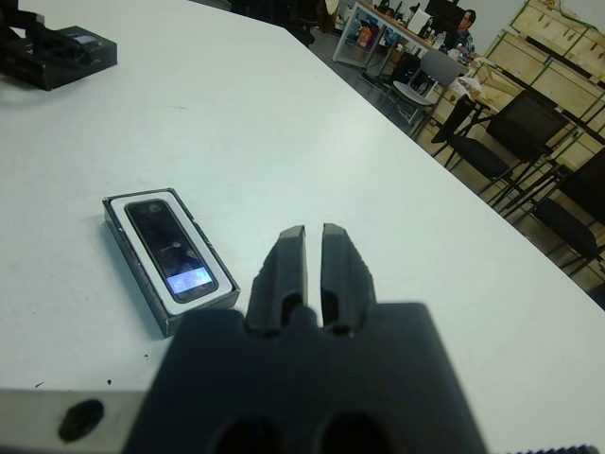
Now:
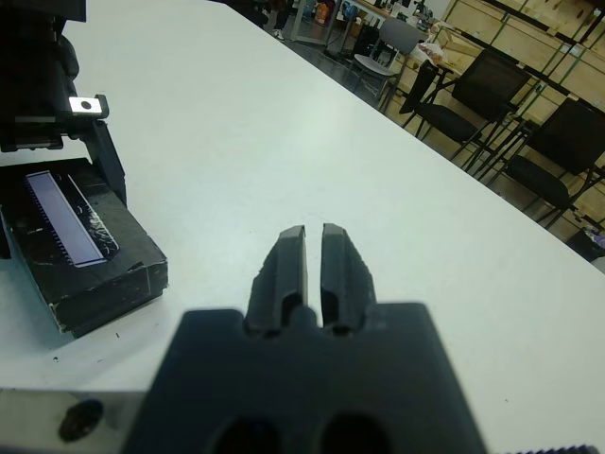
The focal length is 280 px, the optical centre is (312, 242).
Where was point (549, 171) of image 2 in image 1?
[578, 218]
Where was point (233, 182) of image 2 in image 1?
[293, 213]
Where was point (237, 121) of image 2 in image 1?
[296, 152]
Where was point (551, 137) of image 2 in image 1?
[584, 184]
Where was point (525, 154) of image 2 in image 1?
[555, 198]
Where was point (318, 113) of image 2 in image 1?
[367, 148]
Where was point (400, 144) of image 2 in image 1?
[442, 185]
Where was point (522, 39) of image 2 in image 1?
[563, 83]
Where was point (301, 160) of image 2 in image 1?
[352, 195]
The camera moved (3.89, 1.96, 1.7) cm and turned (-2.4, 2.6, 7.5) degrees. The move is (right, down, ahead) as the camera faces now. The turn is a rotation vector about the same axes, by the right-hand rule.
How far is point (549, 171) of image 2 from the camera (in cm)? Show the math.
In image 1: (578, 218)
Lens distortion: small
Without the rotation = (578, 218) rotated by (2.4, -2.6, -7.5) degrees = (551, 175)
Parallax in y = 175 - 171 = 4 px, too small to triangulate
Estimated depth ~ 192.2 cm
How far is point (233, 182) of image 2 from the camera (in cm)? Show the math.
In image 1: (293, 213)
Lens distortion: small
Without the rotation = (293, 213) rotated by (2.4, -2.6, -7.5) degrees = (276, 205)
Parallax in x = 276 - 233 = 43 px
Pixels from centre = 276 - 312 = -36 px
Depth = (focal length * move right - pixels from centre * move ahead) / parallax = (280 * 3.89 - (-36) * 1.7) / 43 = (1089.2 - (-61.2)) / 43 = 1150.4 / 43 = 26.8 cm
